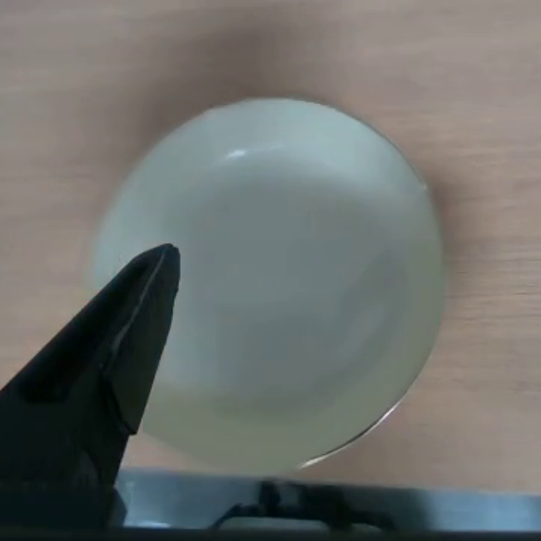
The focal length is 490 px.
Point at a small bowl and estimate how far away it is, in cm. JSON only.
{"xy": [275, 278], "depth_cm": 21.9}
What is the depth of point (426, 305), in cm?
20.3
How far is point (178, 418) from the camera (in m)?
0.211
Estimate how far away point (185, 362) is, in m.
0.216
